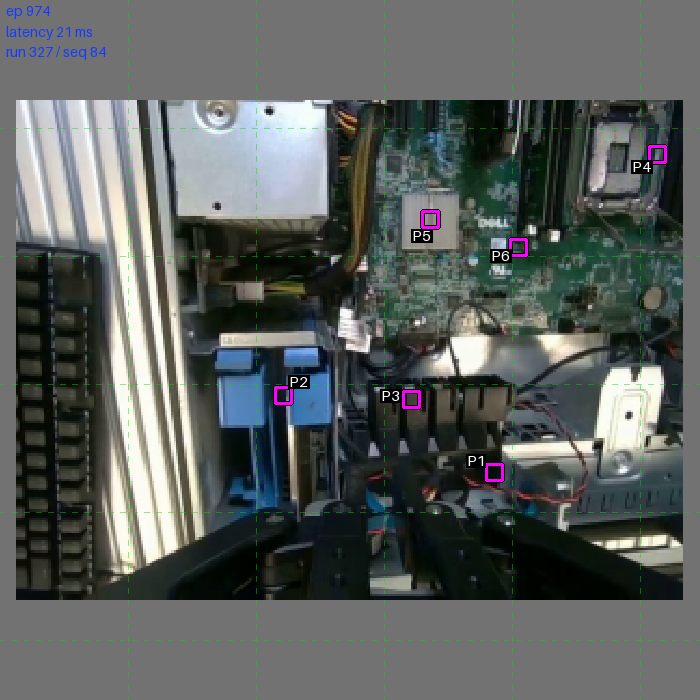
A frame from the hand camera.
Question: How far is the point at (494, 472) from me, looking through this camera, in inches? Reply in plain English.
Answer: Estimated at 11.4 in.

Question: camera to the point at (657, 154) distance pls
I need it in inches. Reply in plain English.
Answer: Roughly 13.1 in.

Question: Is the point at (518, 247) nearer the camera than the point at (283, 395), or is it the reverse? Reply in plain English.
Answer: The point at (283, 395) is closer to the camera.

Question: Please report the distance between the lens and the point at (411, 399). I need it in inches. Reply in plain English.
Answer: Roughly 10.9 in from the viewpoint.

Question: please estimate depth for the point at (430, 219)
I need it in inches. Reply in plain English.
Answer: Estimated at 12.5 in.

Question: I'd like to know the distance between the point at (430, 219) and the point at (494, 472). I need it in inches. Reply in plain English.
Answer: Approximately 7.7 in.

